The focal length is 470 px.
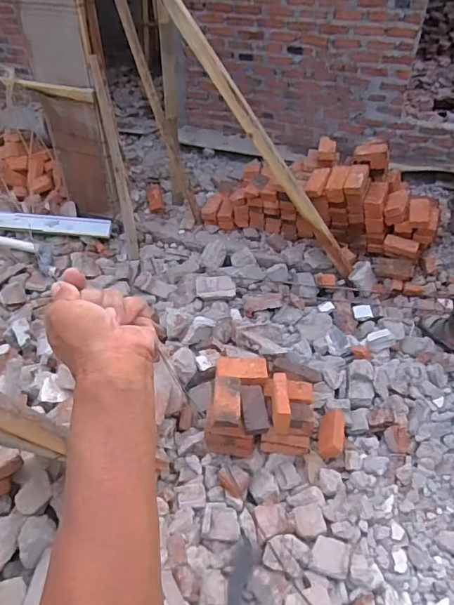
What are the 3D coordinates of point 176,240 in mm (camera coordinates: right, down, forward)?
(-252, -312, 2357)

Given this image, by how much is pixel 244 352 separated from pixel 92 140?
1.172 meters

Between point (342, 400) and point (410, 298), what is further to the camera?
point (410, 298)

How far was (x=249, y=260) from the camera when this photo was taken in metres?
2.211

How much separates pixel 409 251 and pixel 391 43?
3.263ft

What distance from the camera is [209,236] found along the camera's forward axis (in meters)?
2.318

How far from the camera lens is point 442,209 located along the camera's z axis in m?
2.131

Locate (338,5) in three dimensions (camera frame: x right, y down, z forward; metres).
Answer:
(0.499, -1.334, 2.104)

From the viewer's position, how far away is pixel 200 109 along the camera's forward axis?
8.942 feet

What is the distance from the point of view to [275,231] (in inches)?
88.18

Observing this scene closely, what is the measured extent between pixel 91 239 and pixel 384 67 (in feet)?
5.389

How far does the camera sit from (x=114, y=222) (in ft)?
7.890

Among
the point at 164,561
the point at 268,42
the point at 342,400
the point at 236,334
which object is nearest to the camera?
the point at 164,561

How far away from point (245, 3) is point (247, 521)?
2.247 metres

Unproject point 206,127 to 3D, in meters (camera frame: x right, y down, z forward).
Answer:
(-0.119, -1.040, 2.785)

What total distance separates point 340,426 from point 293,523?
0.348 metres

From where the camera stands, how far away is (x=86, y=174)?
2.204 meters

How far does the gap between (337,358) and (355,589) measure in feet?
2.521

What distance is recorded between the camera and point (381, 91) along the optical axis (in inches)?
91.75

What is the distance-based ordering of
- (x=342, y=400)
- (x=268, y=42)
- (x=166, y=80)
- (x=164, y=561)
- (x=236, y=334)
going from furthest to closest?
(x=268, y=42) → (x=166, y=80) → (x=236, y=334) → (x=342, y=400) → (x=164, y=561)

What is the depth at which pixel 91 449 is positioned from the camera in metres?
0.316

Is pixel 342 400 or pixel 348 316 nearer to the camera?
pixel 342 400

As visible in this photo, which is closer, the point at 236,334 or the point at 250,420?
the point at 250,420
